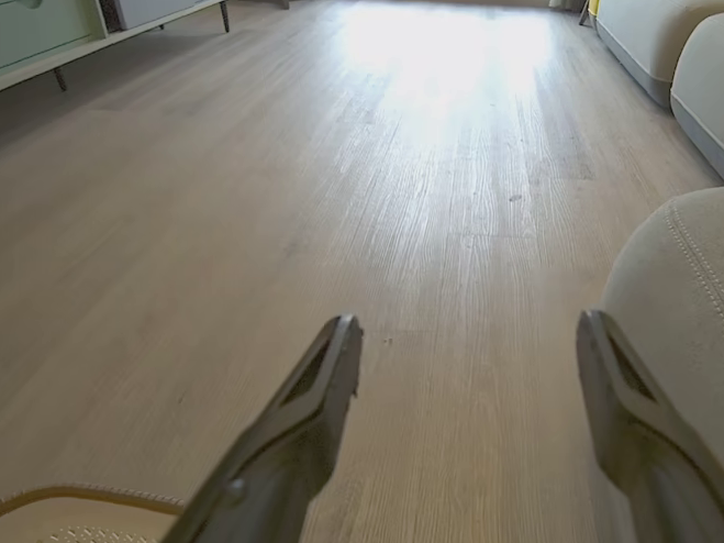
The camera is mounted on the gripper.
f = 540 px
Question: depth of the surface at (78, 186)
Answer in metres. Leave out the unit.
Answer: 1.32

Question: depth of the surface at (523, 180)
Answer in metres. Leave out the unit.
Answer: 1.23

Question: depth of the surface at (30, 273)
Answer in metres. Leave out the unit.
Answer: 1.05

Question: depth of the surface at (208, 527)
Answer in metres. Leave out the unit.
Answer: 0.07

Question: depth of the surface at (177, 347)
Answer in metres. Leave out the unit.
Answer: 0.86

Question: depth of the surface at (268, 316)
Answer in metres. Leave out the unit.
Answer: 0.90

